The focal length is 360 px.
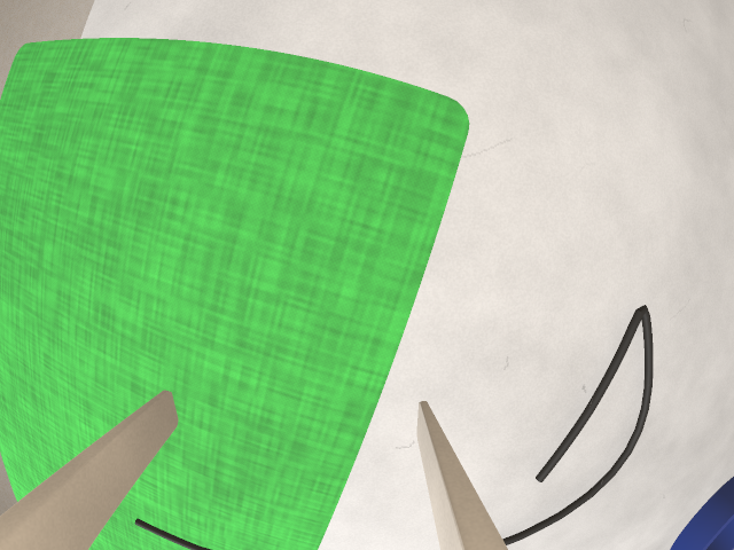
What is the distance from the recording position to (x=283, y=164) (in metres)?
0.097

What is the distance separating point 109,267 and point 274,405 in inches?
2.94

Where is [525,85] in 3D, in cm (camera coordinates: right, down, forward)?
(4.9, -5.9, 9.3)

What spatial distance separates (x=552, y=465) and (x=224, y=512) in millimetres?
132

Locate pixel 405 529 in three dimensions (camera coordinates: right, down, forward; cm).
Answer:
(1.5, 10.3, 11.8)

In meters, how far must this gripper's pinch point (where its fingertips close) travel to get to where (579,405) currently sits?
0.101

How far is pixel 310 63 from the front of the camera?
0.092 m

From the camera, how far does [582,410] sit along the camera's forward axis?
0.109 meters

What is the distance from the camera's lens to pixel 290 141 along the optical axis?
0.096m

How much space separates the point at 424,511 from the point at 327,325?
85 millimetres

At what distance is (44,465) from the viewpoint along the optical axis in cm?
12.0

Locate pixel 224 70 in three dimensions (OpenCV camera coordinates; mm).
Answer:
(-44, -63, 92)

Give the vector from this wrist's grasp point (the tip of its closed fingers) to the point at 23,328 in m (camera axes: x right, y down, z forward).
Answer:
(-0.131, -0.017, 0.011)

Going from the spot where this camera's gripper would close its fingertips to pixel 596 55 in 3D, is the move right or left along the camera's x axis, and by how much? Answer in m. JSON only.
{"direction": "right", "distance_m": 0.102}

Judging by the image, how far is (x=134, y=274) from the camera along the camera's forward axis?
10.2cm

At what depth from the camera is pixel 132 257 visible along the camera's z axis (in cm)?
10.1

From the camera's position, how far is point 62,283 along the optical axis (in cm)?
10.3

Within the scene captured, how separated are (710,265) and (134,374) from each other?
9.07 inches

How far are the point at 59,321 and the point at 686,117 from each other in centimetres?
26.2

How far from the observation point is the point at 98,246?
0.101m

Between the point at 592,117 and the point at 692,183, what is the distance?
55 millimetres
